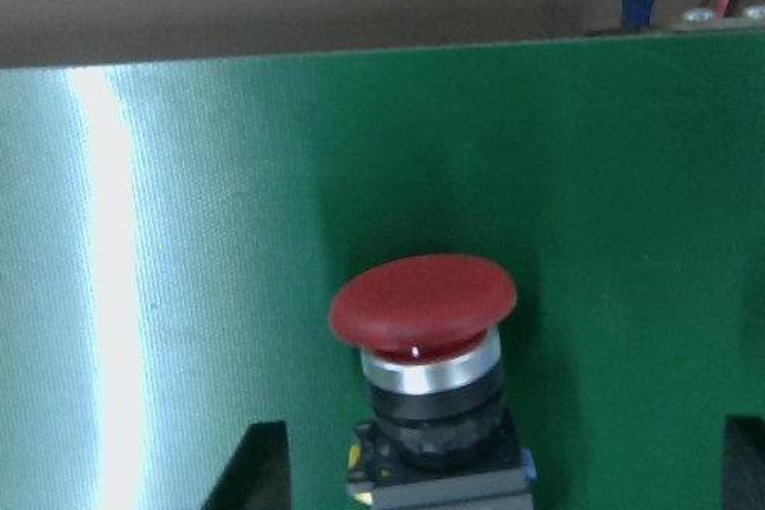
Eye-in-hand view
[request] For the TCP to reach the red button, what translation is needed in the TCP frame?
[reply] To touch the red button, the robot must shift its gripper 1.8 cm to the left, 3.3 cm up and 1.3 cm back.
